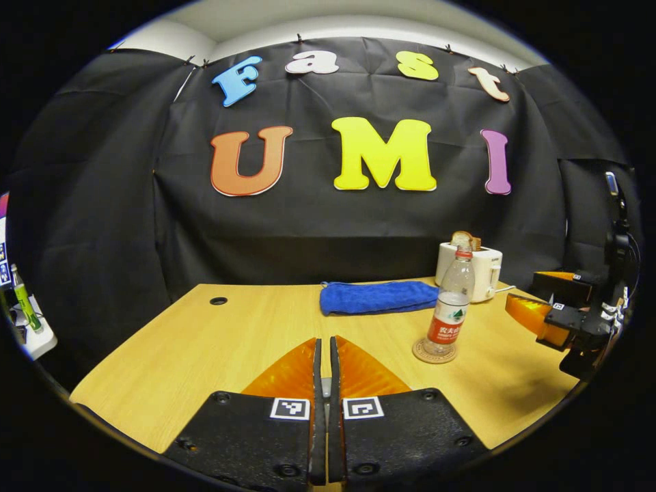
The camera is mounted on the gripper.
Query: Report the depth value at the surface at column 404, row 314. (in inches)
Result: 19.2in
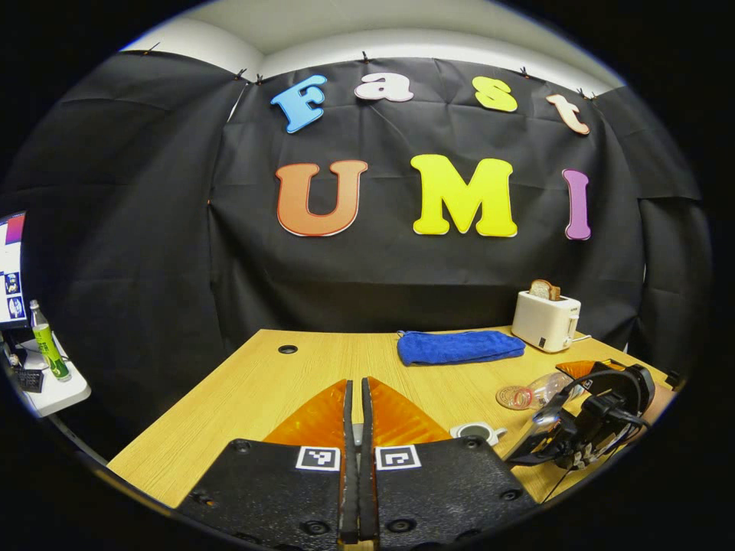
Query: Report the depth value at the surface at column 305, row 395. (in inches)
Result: 15.4in
